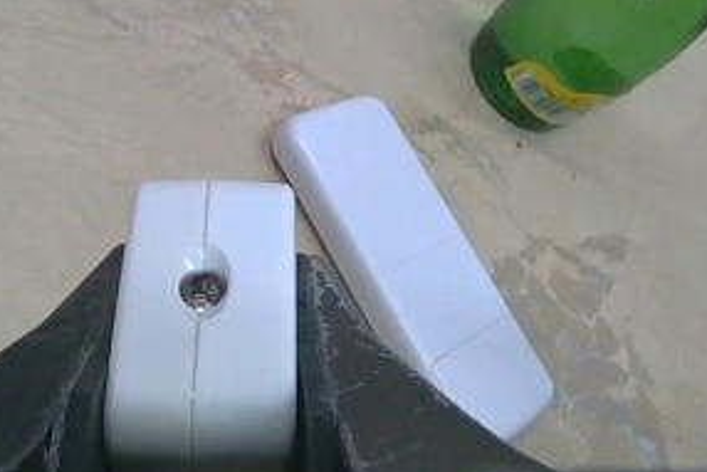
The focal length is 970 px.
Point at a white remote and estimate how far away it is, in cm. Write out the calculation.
Location: (421, 285)
Edge pixels: (315, 109), (511, 435)
Size in the image = sqrt((511 - 315)**2 + (435 - 109)**2) = 380 px
True size ~ 13.1 cm
Depth = focal length * true size / size in the image = 970 * 13.1 / 380 = 33.4 cm
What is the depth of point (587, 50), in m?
0.40
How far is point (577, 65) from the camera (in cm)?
40.0
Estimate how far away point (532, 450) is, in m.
0.35
